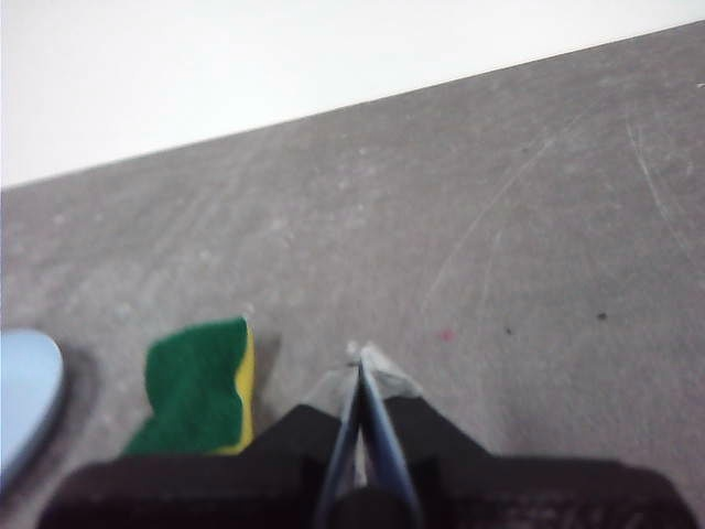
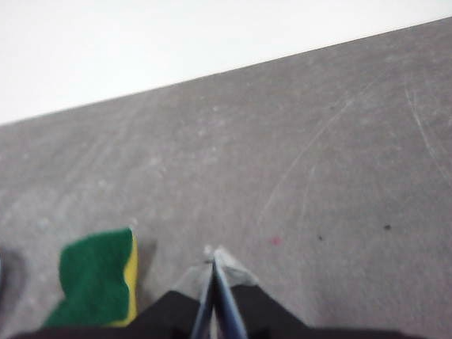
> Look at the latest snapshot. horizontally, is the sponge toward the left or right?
Left
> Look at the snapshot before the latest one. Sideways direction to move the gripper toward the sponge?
Left
